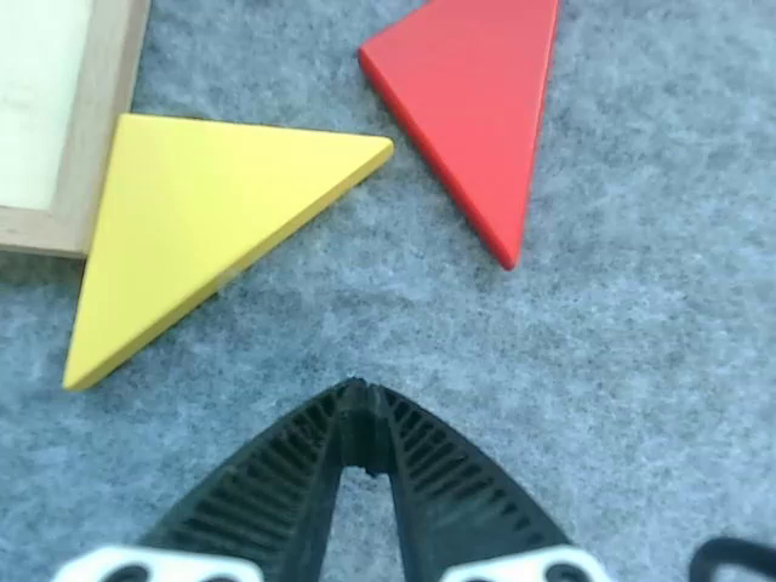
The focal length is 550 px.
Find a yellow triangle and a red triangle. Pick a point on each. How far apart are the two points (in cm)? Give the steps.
Yellow triangle: pixel (203, 194), depth ~ 13.0 cm
Red triangle: pixel (458, 69), depth ~ 13.6 cm
Gap across the image ~ 6.9 cm
Depth gap = 13.6 - 13.0 = 0.6 cm
Distance = sqrt(gap across the image**2 + depth gap**2) = sqrt(6.9**2 + 0.6**2) = 6.9 cm
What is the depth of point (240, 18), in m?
0.146
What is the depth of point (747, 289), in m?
0.137
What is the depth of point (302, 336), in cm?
13.5
